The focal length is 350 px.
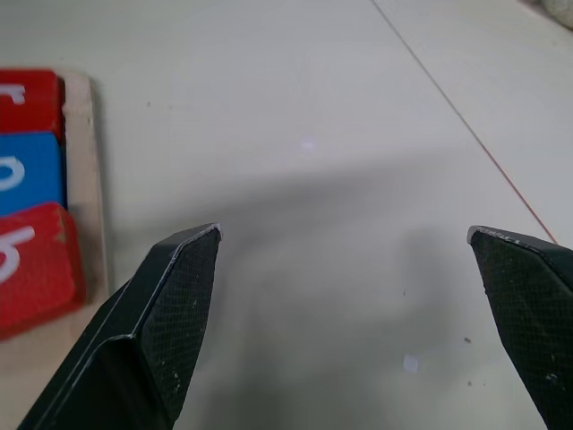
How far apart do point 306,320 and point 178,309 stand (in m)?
0.054

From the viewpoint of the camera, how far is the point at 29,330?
3.57 inches

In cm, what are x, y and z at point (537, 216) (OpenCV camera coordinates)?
(11.2, 0.1, 15.3)

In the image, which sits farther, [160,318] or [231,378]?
[231,378]

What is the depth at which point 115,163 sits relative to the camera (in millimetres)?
129

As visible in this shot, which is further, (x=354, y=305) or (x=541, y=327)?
(x=354, y=305)

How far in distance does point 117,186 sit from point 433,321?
119 mm

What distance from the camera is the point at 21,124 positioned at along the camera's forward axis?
12.3 centimetres

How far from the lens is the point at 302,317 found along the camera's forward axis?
11.4 centimetres

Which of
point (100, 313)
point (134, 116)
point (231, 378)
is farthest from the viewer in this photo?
point (134, 116)

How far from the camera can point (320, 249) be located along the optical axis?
0.424 ft

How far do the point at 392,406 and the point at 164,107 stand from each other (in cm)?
13.8

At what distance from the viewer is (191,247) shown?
0.082 m

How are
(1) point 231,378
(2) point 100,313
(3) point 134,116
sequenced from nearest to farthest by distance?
(2) point 100,313 → (1) point 231,378 → (3) point 134,116

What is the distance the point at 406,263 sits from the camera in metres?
0.131

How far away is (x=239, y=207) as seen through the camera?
5.18 inches

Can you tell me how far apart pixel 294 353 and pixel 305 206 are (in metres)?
0.055

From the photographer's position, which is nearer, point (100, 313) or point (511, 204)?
point (100, 313)

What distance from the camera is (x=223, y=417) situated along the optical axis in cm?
9.3

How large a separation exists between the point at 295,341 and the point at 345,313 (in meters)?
0.020

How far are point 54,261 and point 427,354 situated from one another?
0.116 metres

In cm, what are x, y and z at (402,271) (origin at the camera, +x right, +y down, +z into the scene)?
(4.4, 2.1, 12.9)

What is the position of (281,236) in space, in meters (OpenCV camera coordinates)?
(0.000, 0.008, 0.129)
